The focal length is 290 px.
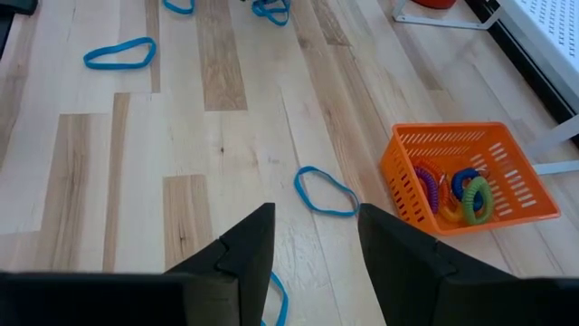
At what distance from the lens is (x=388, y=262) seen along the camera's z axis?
80 mm

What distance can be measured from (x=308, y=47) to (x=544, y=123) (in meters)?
0.388

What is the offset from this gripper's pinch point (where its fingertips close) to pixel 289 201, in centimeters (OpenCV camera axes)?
(-1.2, 1.6, 17.6)

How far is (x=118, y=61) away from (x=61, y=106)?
3.02 inches

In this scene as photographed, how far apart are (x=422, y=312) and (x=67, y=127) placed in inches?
12.43

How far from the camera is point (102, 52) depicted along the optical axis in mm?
316

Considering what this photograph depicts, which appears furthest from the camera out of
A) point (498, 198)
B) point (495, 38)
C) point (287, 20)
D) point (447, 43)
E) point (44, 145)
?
point (495, 38)

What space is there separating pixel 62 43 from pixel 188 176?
20.7 cm

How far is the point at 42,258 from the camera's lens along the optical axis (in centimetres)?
21.4

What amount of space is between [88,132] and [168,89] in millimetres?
89

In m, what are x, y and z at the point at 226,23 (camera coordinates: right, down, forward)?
(-0.084, -0.187, 0.389)

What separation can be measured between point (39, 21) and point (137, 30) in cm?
9.7

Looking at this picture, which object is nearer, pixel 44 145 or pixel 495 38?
pixel 44 145

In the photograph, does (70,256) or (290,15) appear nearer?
(70,256)

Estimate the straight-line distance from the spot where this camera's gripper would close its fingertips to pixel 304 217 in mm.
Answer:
175

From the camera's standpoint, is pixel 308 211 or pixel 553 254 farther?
pixel 553 254

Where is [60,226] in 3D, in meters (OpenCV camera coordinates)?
(-0.179, 0.048, 0.227)

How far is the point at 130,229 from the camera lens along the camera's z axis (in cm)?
23.8

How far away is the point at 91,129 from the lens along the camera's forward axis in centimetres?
27.2

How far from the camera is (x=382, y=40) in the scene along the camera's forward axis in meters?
0.457

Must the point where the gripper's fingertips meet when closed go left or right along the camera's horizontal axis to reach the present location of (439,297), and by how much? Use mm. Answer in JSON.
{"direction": "right", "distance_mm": 19}

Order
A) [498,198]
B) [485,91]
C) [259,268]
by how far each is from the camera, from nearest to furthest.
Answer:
1. [259,268]
2. [498,198]
3. [485,91]

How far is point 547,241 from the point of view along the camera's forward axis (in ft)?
1.122

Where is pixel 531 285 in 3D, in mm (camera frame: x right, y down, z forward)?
(31, 16, 38)

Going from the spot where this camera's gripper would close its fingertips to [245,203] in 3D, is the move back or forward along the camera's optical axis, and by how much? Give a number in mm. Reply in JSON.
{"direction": "forward", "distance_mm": 165}

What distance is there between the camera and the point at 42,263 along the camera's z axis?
0.213 meters

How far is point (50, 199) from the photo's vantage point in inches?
9.23
